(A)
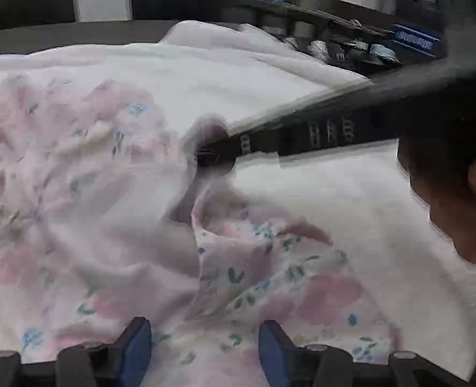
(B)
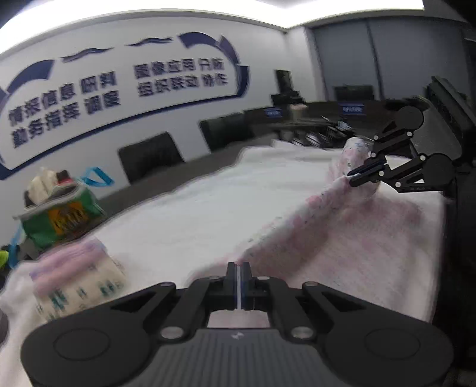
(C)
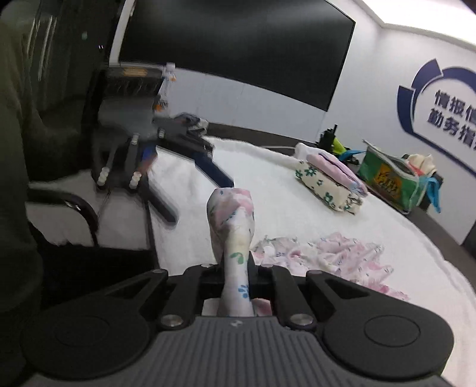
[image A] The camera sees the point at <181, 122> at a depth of 15.7 inches.
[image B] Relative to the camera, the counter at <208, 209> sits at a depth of 20.1 inches.
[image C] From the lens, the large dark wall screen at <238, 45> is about 67.2 inches away.
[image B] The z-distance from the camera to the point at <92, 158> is 80.2 inches.
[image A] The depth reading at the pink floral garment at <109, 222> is 6.8 inches.
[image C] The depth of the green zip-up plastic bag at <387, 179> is 26.5 inches.
